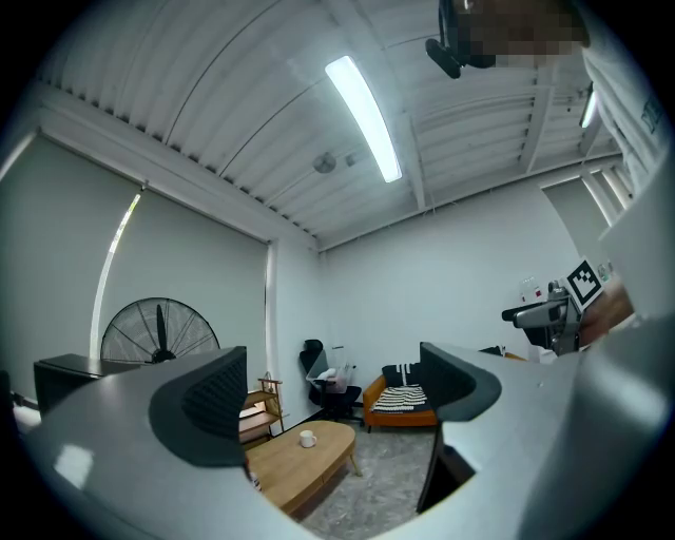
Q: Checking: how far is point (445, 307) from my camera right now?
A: It's roughly 1.86 meters from the lens.
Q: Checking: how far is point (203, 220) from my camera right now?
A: Somewhere near 1.45 meters.
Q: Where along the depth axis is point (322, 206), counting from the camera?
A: Close to 2.20 meters.
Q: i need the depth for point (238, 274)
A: Roughly 1.72 meters from the viewpoint.
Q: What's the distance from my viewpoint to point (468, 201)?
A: Looks like 2.01 meters.
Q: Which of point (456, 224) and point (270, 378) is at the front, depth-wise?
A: Point (270, 378) is closest.
